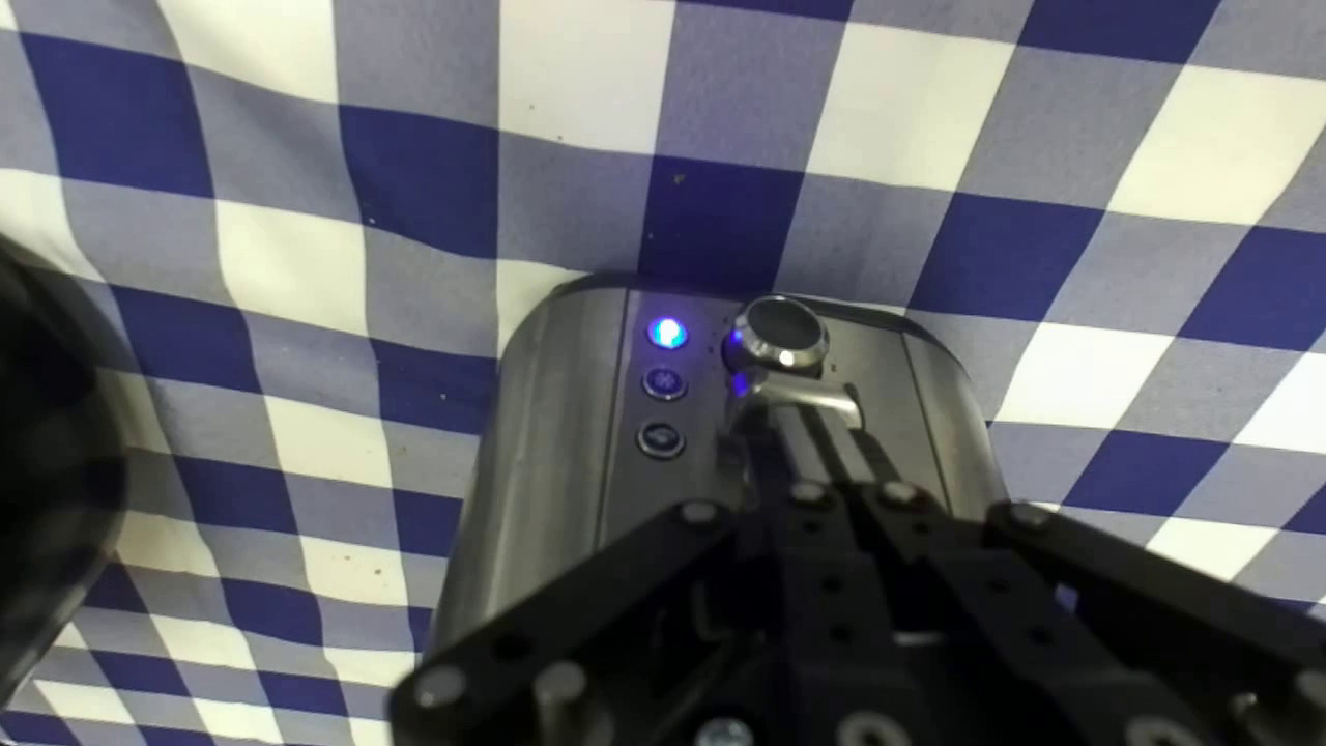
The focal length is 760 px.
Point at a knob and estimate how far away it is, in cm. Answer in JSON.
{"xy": [780, 335], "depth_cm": 19.1}
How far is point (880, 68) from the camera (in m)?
0.198
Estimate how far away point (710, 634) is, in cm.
12.3
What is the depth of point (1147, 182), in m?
0.212
